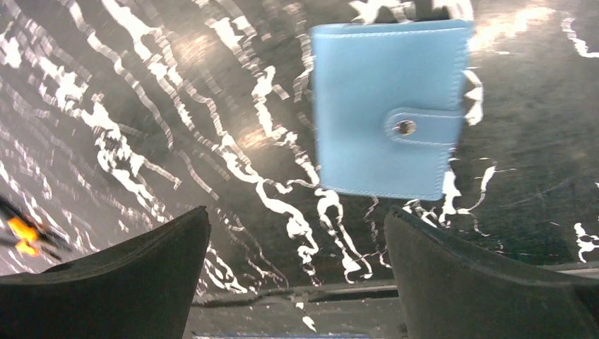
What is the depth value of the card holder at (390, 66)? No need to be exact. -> Around 156mm.
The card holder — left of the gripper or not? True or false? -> False.
